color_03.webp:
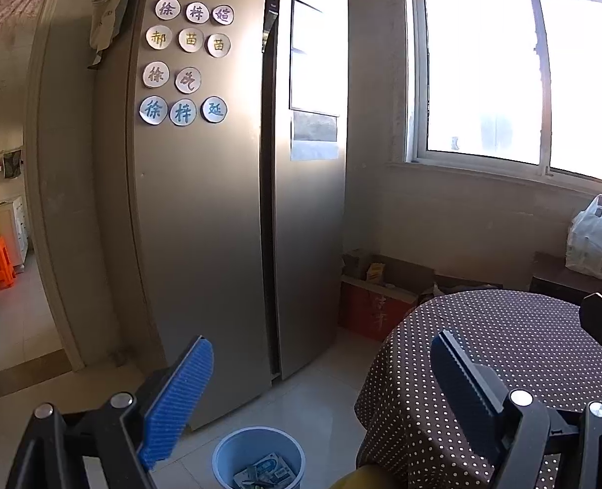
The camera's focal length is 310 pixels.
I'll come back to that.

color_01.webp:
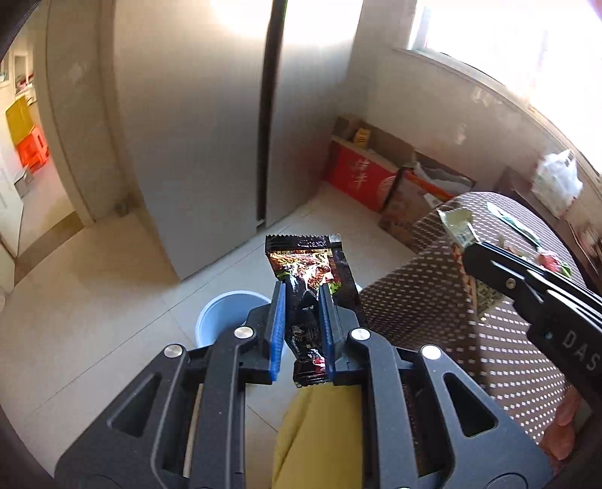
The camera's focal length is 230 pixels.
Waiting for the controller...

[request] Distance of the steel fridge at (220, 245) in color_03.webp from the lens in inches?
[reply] 37 in
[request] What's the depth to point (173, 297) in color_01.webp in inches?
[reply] 32 in
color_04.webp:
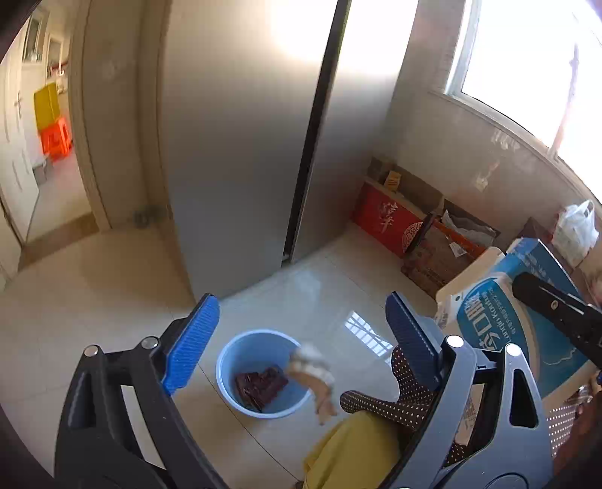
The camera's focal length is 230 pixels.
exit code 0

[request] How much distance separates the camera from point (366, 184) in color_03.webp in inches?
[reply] 68 in
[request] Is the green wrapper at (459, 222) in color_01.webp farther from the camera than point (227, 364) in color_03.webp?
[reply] no
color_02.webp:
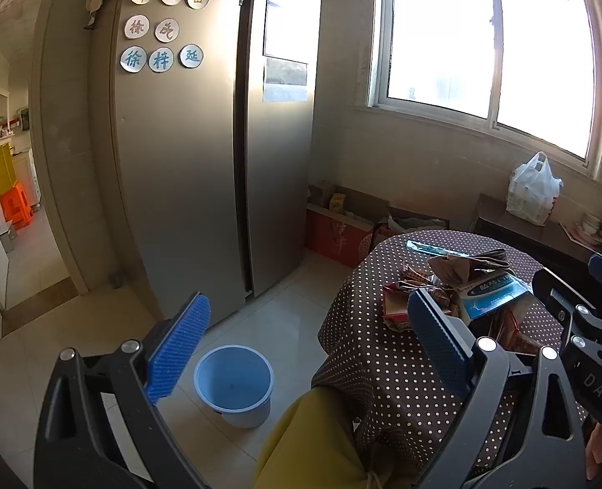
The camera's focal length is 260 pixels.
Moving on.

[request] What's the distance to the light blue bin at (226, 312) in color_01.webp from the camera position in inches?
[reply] 26 in
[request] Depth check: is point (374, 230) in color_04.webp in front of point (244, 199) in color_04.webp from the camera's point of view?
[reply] no
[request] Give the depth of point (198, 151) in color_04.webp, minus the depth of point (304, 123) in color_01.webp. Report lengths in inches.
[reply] -16 in
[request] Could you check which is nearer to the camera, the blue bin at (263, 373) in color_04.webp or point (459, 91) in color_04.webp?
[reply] the blue bin at (263, 373) in color_04.webp
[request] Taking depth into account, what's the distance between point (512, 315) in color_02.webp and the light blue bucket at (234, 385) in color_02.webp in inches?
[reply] 36 in
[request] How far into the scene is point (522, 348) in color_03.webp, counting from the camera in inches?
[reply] 16 in
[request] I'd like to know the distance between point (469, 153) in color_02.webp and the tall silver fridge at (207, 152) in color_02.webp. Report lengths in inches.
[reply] 50 in
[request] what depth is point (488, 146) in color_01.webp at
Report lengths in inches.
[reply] 34 in
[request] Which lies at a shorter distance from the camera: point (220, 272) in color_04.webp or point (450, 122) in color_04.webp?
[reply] point (220, 272) in color_04.webp
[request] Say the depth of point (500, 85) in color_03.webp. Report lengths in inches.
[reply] 47 in
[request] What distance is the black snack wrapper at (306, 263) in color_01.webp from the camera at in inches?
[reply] 5 in
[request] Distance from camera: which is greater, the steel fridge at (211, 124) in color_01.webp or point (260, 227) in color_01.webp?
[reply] point (260, 227) in color_01.webp
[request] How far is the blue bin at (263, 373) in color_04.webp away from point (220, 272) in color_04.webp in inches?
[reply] 15 in
